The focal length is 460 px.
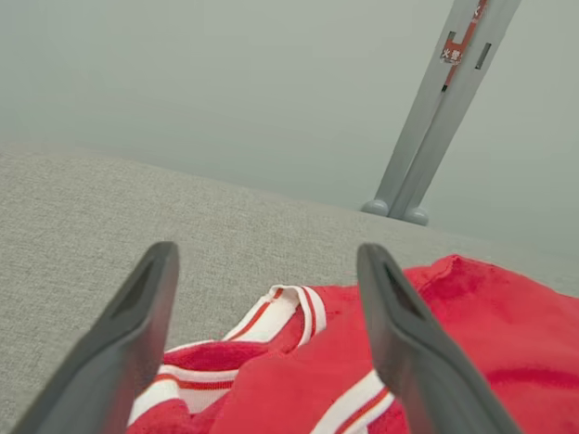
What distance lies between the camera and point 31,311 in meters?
0.228

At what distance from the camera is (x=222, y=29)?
0.616 m

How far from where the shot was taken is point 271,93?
65.9cm

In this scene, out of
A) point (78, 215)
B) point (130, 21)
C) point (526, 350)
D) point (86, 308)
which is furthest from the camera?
point (130, 21)

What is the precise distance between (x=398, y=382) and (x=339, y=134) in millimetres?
630

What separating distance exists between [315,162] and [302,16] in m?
0.212

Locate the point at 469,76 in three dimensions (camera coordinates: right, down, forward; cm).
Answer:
(24.8, -19.4, 64.5)

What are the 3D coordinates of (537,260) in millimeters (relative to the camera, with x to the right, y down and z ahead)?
(231, 40, 433)

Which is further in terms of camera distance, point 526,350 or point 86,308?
point 526,350

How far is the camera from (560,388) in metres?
0.246

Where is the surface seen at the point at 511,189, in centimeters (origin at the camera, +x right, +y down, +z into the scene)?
(34.8, -4.3, 73.3)

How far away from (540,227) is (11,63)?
86.8 centimetres

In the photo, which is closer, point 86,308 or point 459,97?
point 86,308

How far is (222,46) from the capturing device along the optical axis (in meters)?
0.628

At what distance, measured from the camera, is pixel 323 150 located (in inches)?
27.70

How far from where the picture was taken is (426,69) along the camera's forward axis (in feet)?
2.100

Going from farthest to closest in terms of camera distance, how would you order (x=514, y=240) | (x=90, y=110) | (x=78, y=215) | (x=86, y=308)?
(x=514, y=240) → (x=90, y=110) → (x=78, y=215) → (x=86, y=308)

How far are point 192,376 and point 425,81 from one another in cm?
57.3

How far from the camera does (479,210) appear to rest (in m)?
0.753

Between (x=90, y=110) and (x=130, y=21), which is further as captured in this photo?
(x=90, y=110)

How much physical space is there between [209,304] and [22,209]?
15.4cm

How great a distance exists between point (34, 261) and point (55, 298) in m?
0.035

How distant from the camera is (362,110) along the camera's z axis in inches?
26.47
